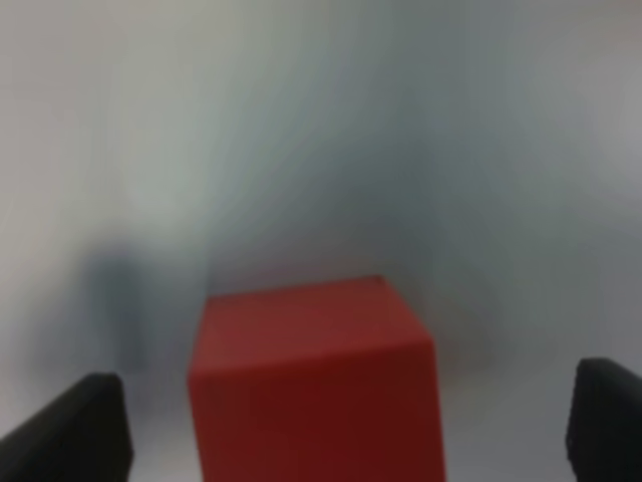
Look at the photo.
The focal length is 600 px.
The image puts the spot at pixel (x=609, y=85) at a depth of 5 in.
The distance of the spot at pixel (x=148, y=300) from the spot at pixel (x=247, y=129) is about 2 in.
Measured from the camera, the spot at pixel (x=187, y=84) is 5 in away.
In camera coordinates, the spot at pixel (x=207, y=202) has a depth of 6 in.
